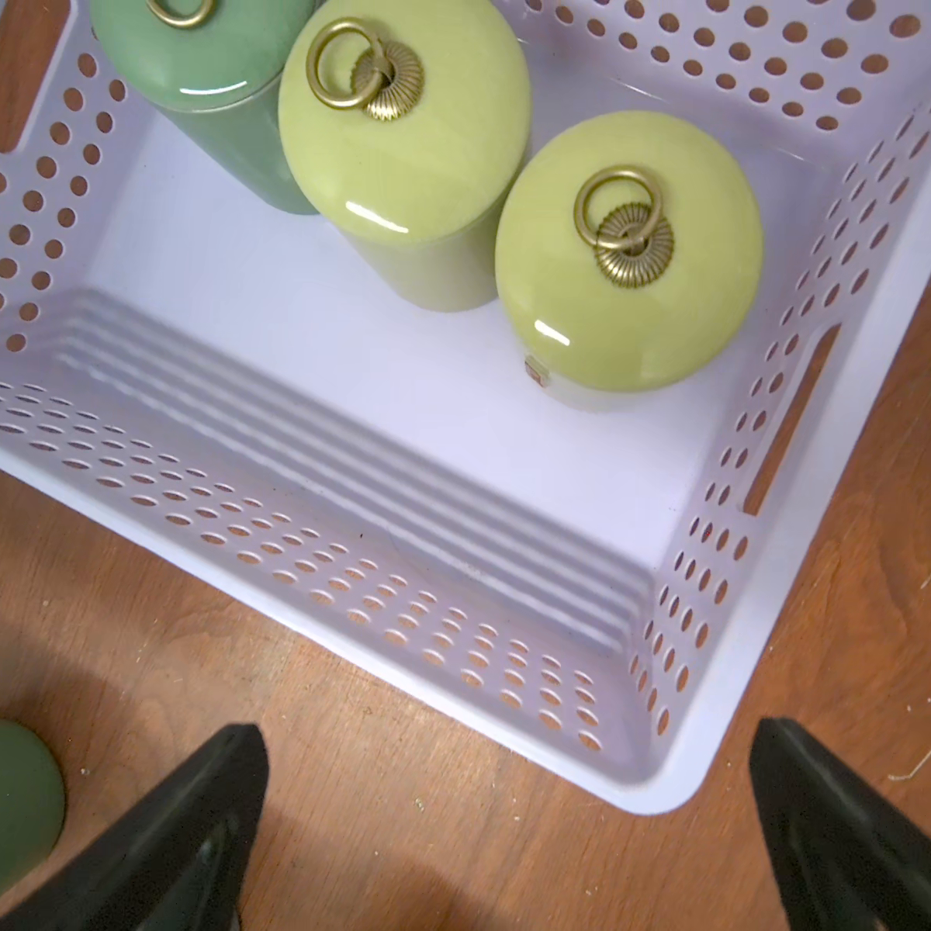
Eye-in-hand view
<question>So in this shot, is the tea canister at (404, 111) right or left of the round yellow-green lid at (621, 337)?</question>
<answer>left</answer>
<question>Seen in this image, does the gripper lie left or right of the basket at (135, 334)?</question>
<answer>right</answer>
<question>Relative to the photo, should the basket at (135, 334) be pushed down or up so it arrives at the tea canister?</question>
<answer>up</answer>
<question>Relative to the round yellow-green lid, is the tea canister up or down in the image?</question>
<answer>up</answer>
